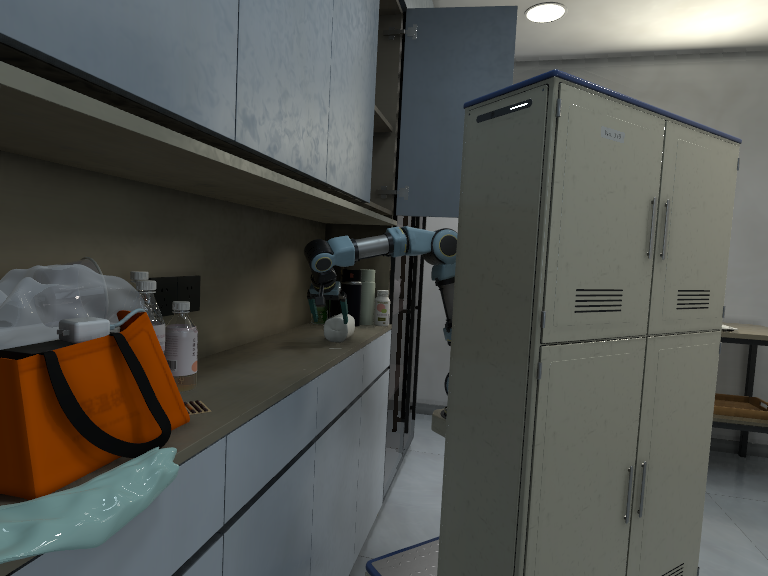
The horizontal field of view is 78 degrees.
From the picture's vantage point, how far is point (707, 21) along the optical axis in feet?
8.10

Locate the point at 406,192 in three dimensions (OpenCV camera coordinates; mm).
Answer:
(89, -378, 1877)

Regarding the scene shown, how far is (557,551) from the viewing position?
0.99 metres

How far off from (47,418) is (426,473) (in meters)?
2.14

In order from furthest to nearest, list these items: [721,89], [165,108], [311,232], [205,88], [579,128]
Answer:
[721,89], [311,232], [579,128], [205,88], [165,108]

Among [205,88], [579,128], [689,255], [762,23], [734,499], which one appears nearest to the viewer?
[205,88]

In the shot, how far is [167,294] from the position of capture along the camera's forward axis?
1.04m

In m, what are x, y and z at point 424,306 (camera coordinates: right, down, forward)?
(0.282, 0.129, 3.303)

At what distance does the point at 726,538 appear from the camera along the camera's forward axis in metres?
1.97

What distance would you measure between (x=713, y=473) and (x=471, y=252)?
248.0cm

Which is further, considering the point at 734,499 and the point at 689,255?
the point at 734,499

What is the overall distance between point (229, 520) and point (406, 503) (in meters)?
1.48

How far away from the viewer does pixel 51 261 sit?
77.3 cm

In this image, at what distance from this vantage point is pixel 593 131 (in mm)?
938

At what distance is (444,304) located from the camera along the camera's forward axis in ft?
4.46

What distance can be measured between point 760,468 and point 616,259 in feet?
8.50

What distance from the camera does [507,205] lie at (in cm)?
96.9

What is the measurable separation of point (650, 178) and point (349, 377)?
92.9cm

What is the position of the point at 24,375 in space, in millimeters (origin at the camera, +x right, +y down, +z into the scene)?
(-389, 95, 512)

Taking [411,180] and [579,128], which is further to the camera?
[411,180]

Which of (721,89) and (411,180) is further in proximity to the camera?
(721,89)

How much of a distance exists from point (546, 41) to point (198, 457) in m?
2.96

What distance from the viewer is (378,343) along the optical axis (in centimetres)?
173.3
